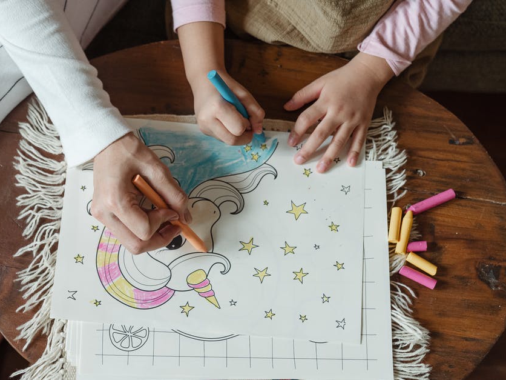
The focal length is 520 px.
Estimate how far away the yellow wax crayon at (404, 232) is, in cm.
62.3
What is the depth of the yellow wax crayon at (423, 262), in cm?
61.1
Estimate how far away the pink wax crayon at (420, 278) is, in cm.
60.9
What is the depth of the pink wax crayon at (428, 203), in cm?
63.8
